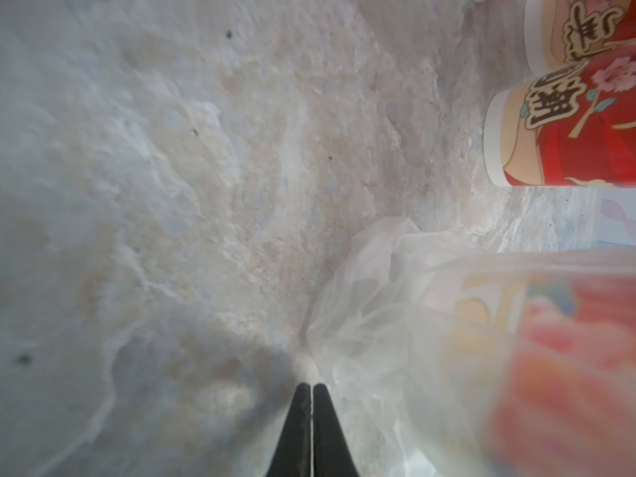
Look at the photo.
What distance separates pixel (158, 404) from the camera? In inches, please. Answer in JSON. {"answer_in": 2.9}
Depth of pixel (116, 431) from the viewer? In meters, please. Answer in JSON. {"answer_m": 0.067}
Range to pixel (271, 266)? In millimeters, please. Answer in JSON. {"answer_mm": 90}
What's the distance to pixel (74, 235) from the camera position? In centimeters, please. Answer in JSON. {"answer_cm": 6.0}
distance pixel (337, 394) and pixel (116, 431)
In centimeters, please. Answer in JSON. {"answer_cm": 7.6}
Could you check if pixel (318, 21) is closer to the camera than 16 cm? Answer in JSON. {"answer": true}
